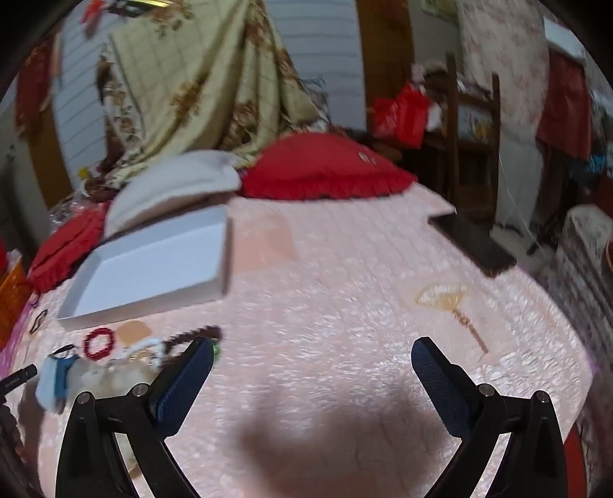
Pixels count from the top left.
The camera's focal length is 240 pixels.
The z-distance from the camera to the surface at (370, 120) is 104.8 centimeters.
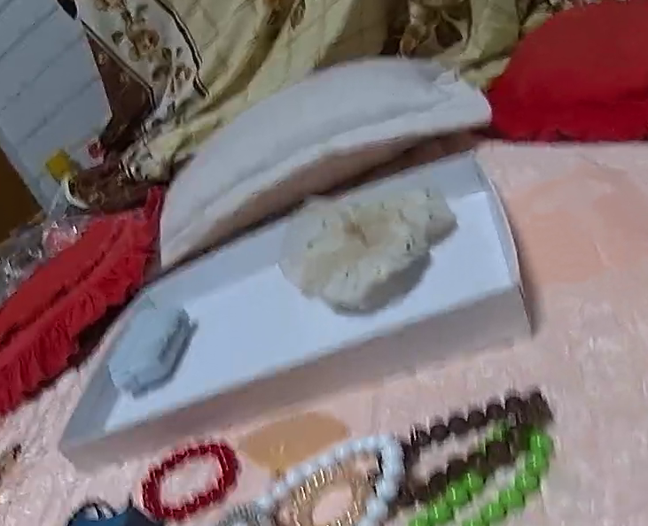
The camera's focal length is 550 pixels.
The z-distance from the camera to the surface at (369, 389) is 28.9 centimeters.
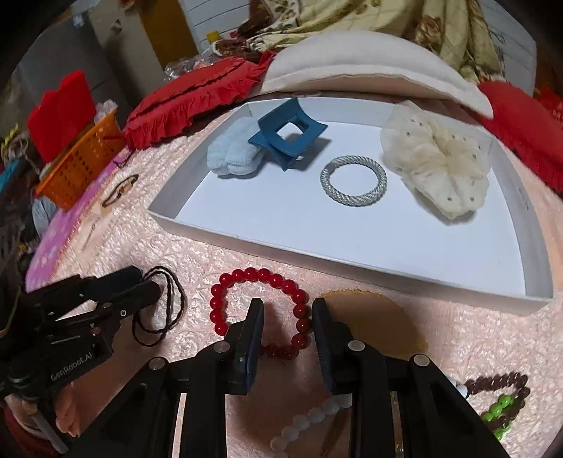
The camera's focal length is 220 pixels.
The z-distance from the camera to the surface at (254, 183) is 19.5 centimeters.
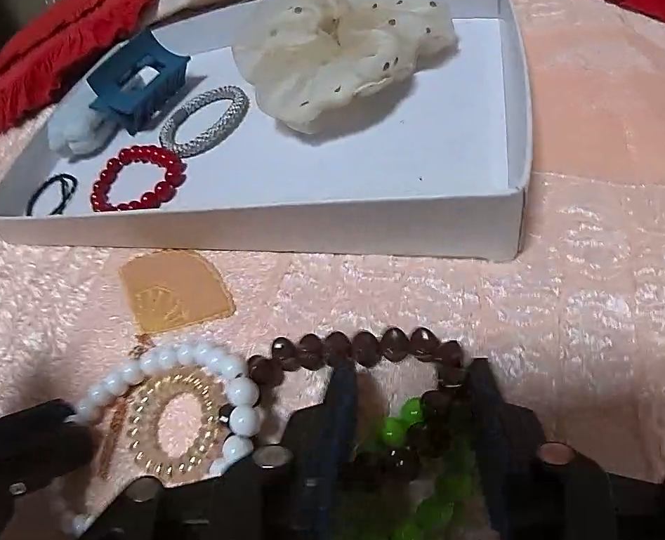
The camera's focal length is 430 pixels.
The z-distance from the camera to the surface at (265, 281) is 16.7 centimeters.
